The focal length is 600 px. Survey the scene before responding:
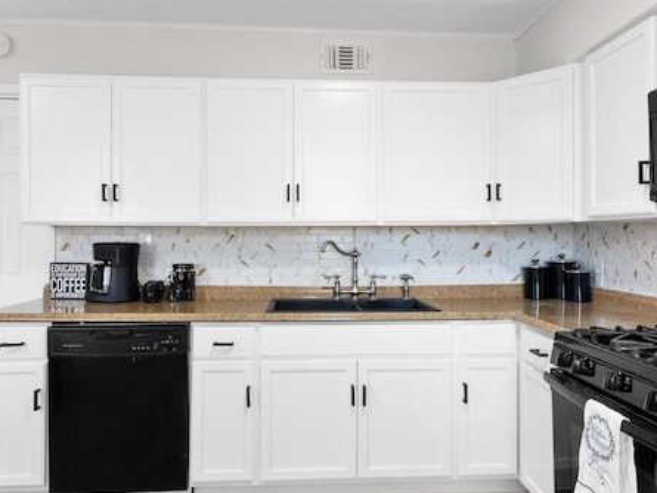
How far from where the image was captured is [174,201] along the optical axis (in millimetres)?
3092

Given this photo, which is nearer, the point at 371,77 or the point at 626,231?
the point at 626,231

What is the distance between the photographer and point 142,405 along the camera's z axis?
2715 mm

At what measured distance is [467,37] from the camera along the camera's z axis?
11.8 ft

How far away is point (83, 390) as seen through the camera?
2.70 metres

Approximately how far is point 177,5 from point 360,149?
123cm

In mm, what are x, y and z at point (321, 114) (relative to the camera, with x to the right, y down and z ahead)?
(-39, -690, 3126)

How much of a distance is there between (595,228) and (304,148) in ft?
5.40

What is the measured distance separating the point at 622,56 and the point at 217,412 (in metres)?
2.31

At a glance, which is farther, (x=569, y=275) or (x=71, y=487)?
(x=569, y=275)

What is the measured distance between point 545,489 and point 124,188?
241 cm

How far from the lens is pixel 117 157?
307cm

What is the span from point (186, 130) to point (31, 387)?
1.42 m

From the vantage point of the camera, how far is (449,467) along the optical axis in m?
2.84

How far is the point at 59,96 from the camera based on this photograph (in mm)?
3050

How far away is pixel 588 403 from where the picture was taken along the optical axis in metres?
1.80

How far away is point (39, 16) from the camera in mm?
3316

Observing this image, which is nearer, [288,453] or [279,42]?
[288,453]

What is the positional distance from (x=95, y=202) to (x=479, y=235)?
7.00 ft

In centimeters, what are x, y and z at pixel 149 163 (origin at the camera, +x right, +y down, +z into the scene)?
(-92, -43, 308)

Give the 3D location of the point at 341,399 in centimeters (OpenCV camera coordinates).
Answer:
(6, 71, 281)
